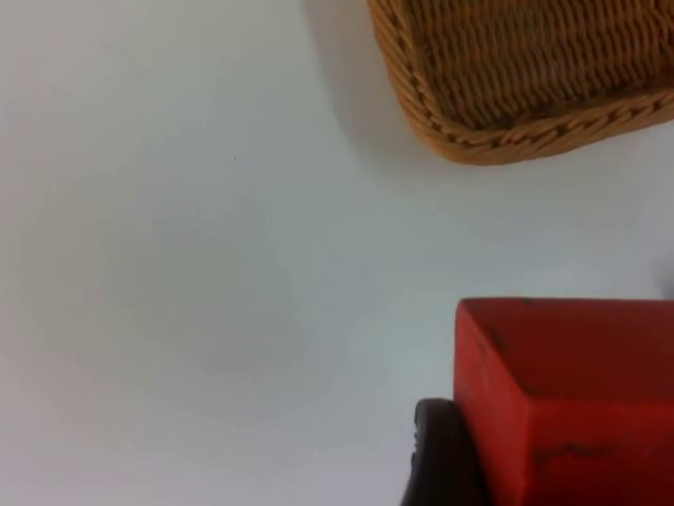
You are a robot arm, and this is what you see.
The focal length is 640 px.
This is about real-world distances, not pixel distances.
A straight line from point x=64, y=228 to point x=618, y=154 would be 29.6 cm long.
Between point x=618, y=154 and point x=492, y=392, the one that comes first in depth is point x=492, y=392.
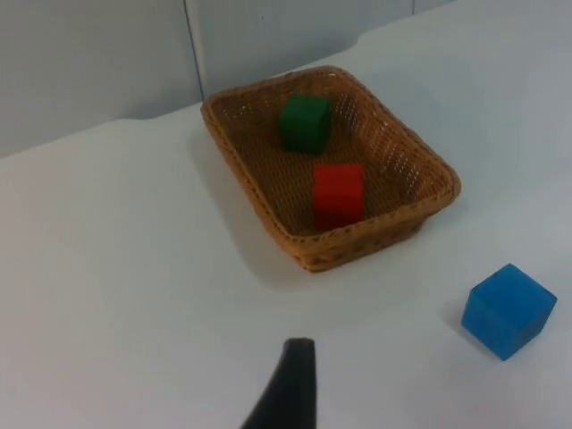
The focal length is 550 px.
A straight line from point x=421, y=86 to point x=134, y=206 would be 43.1 cm long.
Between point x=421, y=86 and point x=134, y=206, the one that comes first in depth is point x=134, y=206.
